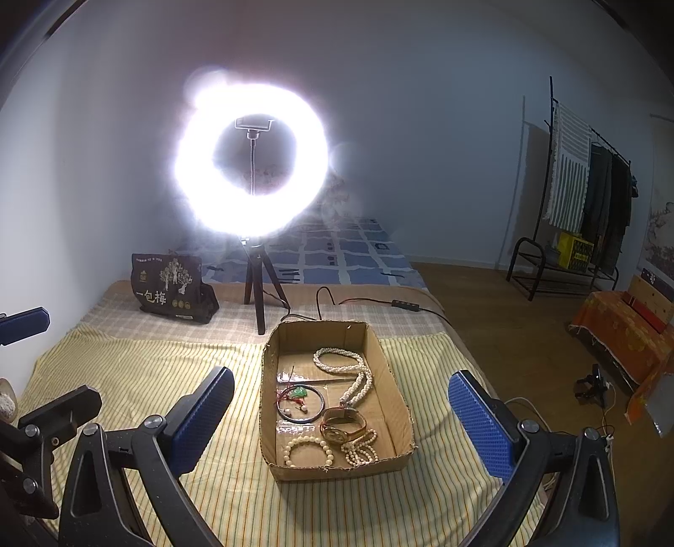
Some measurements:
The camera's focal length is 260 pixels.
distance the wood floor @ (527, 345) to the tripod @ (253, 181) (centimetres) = 137.1
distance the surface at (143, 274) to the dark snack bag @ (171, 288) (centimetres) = 10.2
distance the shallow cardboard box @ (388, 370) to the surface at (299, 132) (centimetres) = 41.6
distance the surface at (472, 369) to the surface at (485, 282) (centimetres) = 154.2
